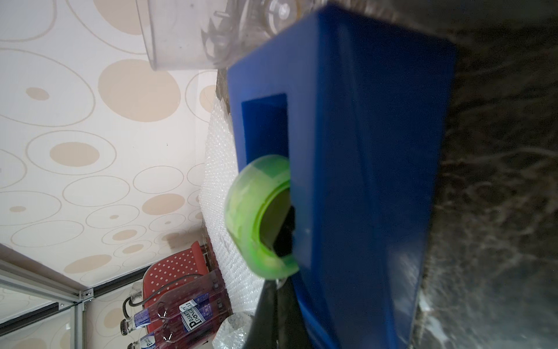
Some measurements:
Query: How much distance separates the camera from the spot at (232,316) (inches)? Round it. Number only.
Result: 14
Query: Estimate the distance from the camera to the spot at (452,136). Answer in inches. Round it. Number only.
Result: 3
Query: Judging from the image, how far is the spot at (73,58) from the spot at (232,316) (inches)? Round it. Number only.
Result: 17
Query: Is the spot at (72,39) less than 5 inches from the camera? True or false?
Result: false
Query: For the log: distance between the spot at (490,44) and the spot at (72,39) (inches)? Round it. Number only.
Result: 14
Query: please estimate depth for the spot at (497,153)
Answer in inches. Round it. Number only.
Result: 3
